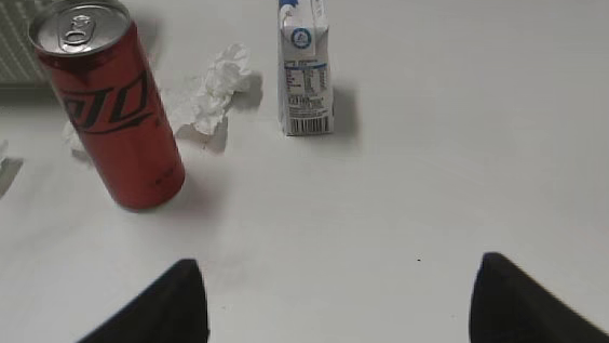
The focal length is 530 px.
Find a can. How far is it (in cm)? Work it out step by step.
Location: (84, 38)
Opposite edges: (71, 121), (152, 80)
Apparent size = √((152 − 71)² + (121 − 80)²) = 91 px
True size ≈ 5.2 cm
Distance = focal length × true size / apparent size = 530 × 5.2 / 91 = 30.3 cm
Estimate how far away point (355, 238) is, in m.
0.370
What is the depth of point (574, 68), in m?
0.492
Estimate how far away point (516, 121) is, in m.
0.446
